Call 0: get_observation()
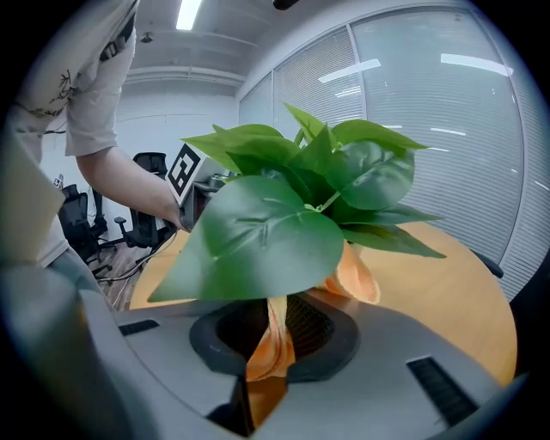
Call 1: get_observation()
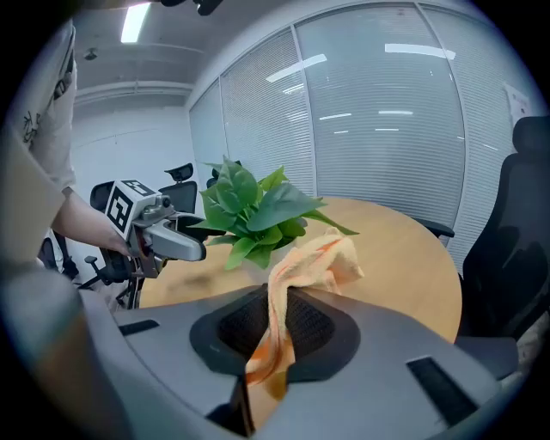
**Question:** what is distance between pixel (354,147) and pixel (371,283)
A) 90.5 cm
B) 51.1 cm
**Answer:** A

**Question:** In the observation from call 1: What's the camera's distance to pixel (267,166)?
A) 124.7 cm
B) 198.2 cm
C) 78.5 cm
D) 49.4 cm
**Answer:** A

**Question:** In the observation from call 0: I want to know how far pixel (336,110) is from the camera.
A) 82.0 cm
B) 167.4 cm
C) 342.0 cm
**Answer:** A

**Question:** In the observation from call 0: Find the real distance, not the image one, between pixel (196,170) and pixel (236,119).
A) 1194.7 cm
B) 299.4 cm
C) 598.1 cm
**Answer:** B

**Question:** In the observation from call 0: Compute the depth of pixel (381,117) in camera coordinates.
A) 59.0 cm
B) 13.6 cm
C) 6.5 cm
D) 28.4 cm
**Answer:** A

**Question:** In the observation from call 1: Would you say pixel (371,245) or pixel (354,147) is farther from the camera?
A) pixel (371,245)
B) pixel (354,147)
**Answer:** B

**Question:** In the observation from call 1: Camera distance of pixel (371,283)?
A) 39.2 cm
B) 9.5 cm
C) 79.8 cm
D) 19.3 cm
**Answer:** D

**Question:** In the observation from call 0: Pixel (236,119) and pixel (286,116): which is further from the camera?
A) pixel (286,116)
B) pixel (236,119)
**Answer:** B

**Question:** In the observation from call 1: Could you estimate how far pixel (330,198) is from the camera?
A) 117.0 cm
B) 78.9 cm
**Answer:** B

